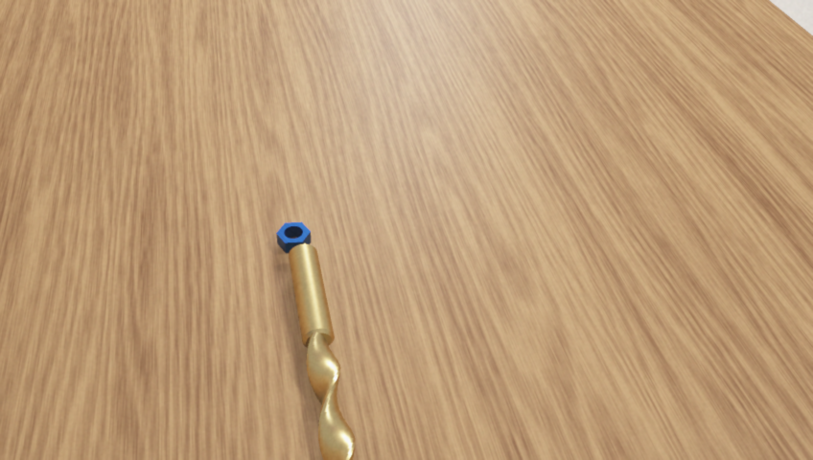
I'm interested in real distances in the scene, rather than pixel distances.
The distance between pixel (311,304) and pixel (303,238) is 4.4 centimeters.
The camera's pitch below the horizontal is 42°.
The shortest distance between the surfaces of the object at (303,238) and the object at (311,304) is 0.6 centimeters.
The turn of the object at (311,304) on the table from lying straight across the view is 77°.
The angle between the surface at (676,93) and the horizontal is 0°.
